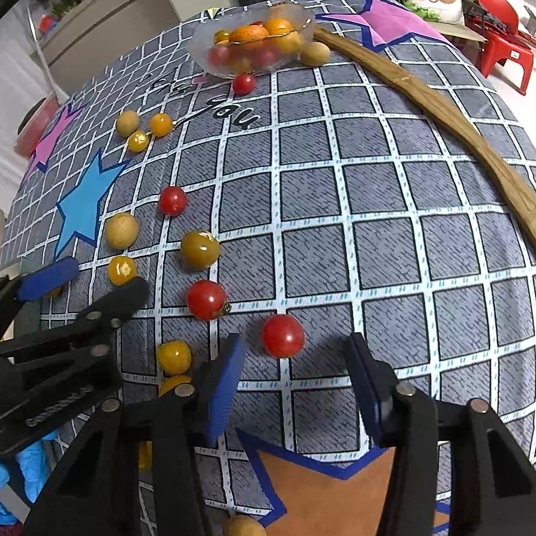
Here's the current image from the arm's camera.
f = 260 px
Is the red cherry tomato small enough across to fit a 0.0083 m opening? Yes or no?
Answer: no
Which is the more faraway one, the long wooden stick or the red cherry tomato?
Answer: long wooden stick
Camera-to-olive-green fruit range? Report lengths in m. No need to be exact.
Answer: 0.13
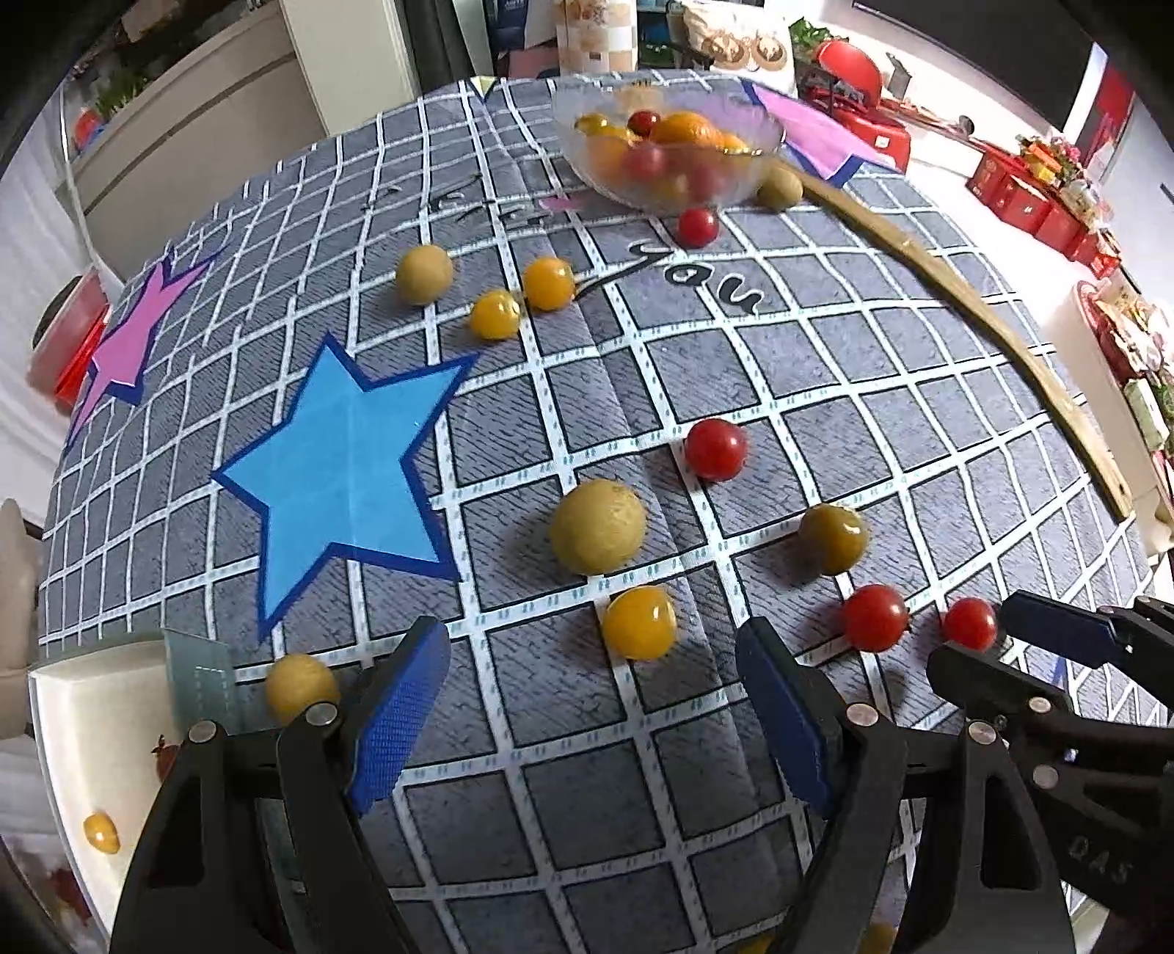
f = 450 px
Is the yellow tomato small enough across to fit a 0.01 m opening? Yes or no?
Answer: no
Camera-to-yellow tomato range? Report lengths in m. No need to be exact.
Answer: 0.11
